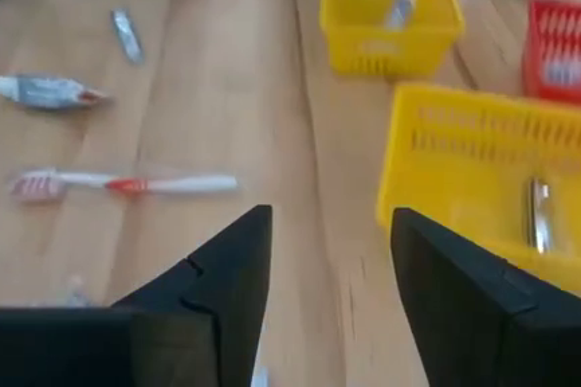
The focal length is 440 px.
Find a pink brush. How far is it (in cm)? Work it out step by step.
Pixel: (42, 184)
Endpoints: (11, 186), (224, 176)
Size in pixels = sqrt((224 - 11)^2 + (186 - 176)^2) = 213 px
Real size ≈ 15.5 cm
Distance = focal length * real size / size in pixels = 440 * 15.5 / 213 = 32.0 cm
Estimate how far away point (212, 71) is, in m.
0.394
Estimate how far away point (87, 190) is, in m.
0.315
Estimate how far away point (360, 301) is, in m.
0.259
